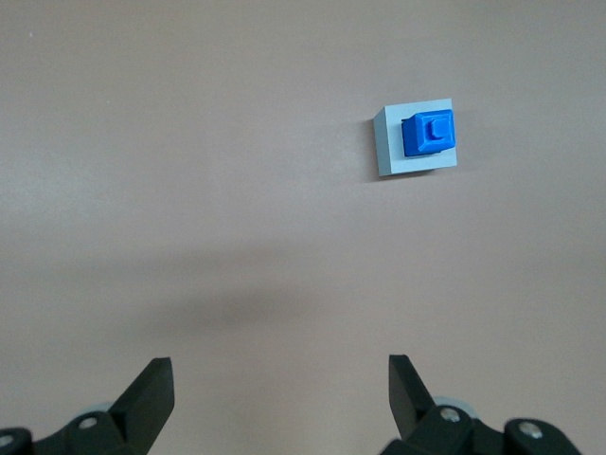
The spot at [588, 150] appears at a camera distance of 0.581 metres.
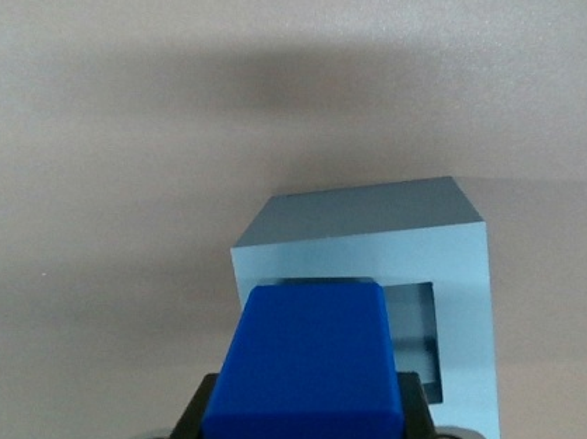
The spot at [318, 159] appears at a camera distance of 0.269 metres.
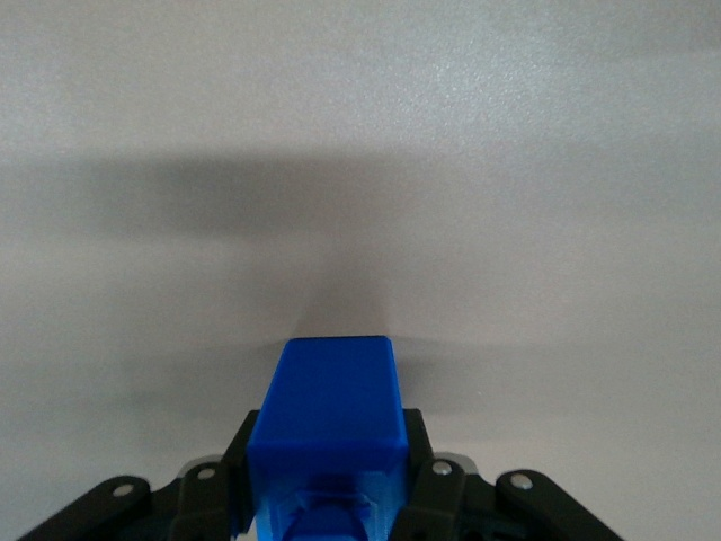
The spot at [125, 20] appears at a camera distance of 0.152 metres.
